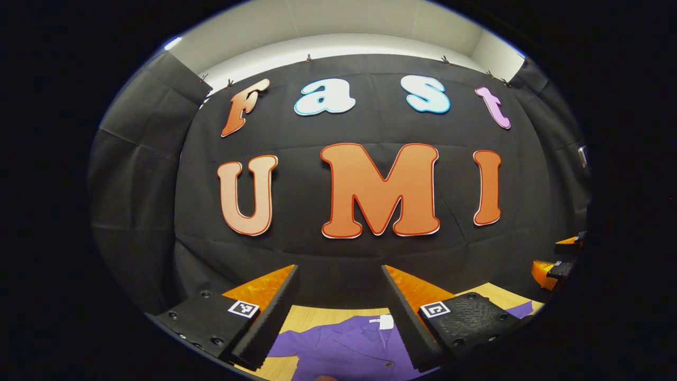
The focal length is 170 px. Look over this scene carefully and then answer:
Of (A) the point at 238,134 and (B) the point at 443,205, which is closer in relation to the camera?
(B) the point at 443,205

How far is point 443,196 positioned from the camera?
47.3cm

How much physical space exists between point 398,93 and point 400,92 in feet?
0.052

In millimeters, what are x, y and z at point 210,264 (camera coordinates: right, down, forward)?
(-650, 405, 610)

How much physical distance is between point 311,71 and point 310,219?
0.771m

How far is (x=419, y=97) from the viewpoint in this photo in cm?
50.4

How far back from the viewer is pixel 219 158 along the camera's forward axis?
630 mm

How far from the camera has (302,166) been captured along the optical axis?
1.796ft

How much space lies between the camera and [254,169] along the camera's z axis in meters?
0.575

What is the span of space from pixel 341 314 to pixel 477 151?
0.911 metres

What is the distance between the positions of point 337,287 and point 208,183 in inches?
30.08

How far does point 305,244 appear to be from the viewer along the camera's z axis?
1.802 feet

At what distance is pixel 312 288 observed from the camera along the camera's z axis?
1.861 feet

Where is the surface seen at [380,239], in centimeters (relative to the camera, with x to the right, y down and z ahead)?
(13.5, 16.2, 51.7)

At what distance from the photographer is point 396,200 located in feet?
1.635

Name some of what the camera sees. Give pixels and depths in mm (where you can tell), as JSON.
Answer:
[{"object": "light wooden table", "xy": [322, 317], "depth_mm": 522}, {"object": "purple garment", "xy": [344, 346]}]

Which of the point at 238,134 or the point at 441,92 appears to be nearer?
the point at 441,92
